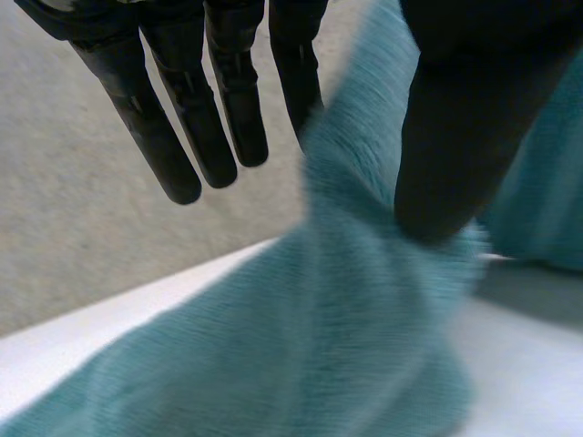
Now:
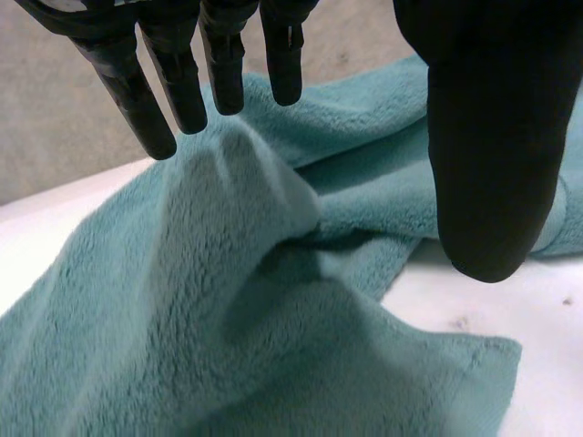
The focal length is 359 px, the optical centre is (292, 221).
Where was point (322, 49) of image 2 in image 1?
[281, 184]
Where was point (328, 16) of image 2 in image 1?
[285, 154]
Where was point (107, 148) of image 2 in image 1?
[31, 301]
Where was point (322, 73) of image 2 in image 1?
[282, 206]
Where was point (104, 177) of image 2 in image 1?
[21, 341]
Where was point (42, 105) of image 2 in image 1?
out of view
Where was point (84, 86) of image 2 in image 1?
[11, 230]
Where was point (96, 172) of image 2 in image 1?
[11, 332]
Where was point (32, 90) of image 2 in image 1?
out of view
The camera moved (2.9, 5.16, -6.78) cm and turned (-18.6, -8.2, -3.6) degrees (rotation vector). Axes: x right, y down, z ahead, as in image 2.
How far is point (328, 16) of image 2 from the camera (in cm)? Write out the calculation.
In image 1: (285, 154)
Lens distortion: small
Without the rotation = (285, 154) rotated by (18.6, 8.2, 3.6) degrees = (348, 21)
Parallax in x = 348 - 328 = 20 px
Pixels from centre = 348 - 292 = 56 px
Depth = (focal length · move right - pixels from centre · move ahead) / parallax = (359 · 2.9 - 56 · (-6.78)) / 20 = (1041.1 - (-379.68)) / 20 = 1420.78 / 20 = 71.0 cm
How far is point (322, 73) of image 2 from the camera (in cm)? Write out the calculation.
In image 1: (282, 206)
Lens distortion: small
Without the rotation = (282, 206) rotated by (18.6, 8.2, 3.6) degrees = (340, 84)
Parallax in x = 340 - 322 = 18 px
Pixels from centre = 340 - 292 = 48 px
Depth = (focal length · move right - pixels from centre · move ahead) / parallax = (359 · 2.9 - 48 · (-6.78)) / 18 = (1041.1 - (-325.44)) / 18 = 1366.54 / 18 = 75.9 cm
